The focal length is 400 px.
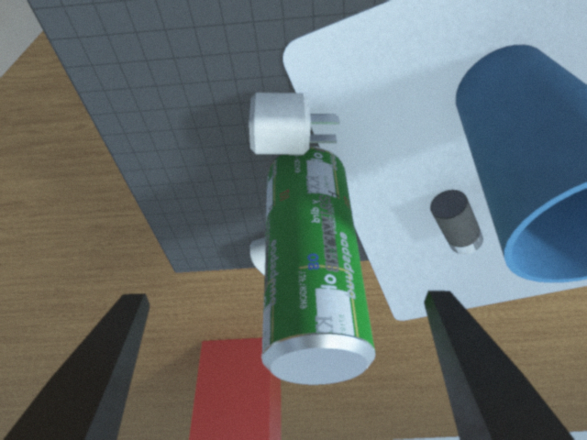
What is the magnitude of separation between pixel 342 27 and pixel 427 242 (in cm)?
19.9

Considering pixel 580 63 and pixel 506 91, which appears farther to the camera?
pixel 580 63

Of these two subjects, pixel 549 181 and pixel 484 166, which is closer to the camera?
pixel 549 181

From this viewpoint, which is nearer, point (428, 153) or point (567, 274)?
point (567, 274)

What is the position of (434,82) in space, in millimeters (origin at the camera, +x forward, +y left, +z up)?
(223, -79, 77)

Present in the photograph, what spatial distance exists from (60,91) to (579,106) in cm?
116.9

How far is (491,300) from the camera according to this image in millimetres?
411

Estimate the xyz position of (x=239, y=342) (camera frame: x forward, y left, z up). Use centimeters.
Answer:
(215.6, 29.3, -66.8)

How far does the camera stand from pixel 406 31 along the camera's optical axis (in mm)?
201

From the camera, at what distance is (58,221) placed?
4.637 ft

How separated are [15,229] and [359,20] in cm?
163.4

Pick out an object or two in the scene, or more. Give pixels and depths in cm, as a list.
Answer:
- cup (530, 159): 15.5 cm
- plug (285, 124): 20.5 cm
- battery (457, 221): 27.4 cm
- can (313, 274): 18.6 cm

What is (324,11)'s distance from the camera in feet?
0.637

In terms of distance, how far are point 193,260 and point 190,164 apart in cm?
11.3

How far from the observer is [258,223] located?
1.027ft

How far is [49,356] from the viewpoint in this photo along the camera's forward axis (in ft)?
7.521

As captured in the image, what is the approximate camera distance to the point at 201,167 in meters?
0.268

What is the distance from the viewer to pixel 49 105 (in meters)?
1.062
